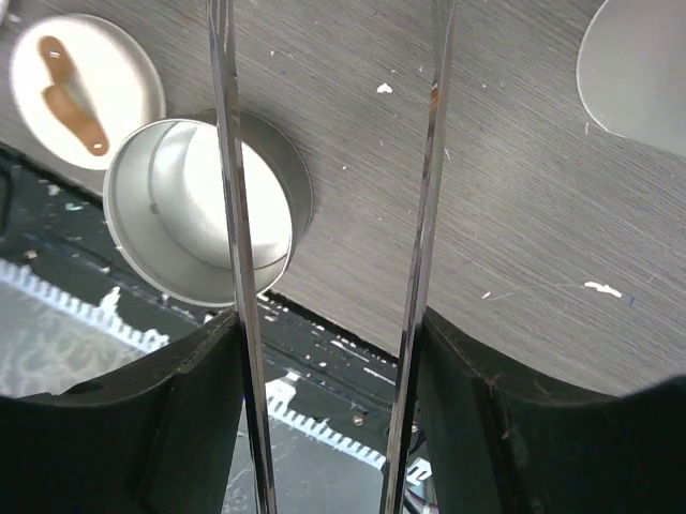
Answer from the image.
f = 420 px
What depth would a depth sensor at the camera report for the tabletop near x=515, y=160?
A) 2.851 meters B) 0.304 meters C) 1.353 meters D) 0.642 meters

B

Tell me the distance from the viewpoint to the open tin near x=134, y=246.
A) 0.315 meters B) 0.105 meters C) 0.061 meters D) 0.182 meters

A

whats closer to the camera the point at x=268, y=351 or the point at x=257, y=226
A) the point at x=257, y=226 B) the point at x=268, y=351

A

Which lies at a shorter distance from the camera: the point at x=63, y=217 or the point at x=65, y=40?
A) the point at x=65, y=40 B) the point at x=63, y=217

A

Judging from the image, how far is the open tin near x=134, y=246 from the tabletop near x=515, y=160?
A) 0.195 meters B) 0.289 meters C) 0.131 meters

B

Estimate the distance from the camera to the point at x=680, y=149.
A) 0.341 meters B) 0.116 meters C) 0.067 meters D) 0.199 meters

D

